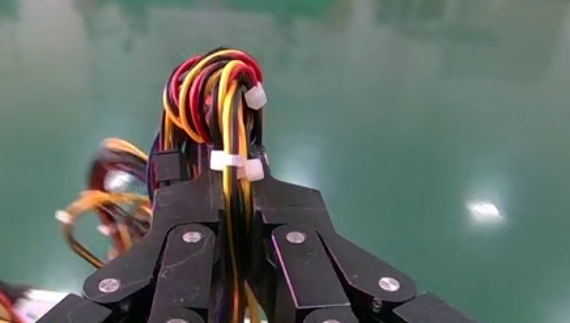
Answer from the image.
[request] distance from camera to point x=119, y=157 (metres)?
[reply] 0.36 metres
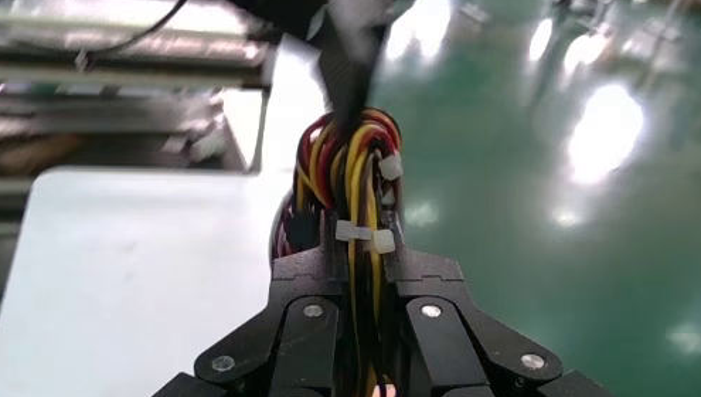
[request] distance from camera to point x=210, y=261 (metres)?
[reply] 0.93 metres
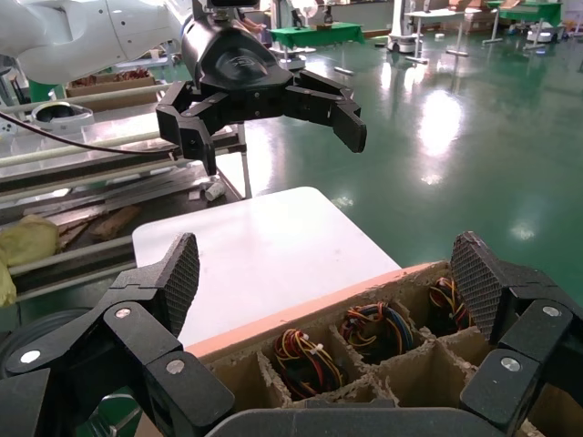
[request] distance from camera to point x=86, y=191 (metres)?
[reply] 2.04 metres
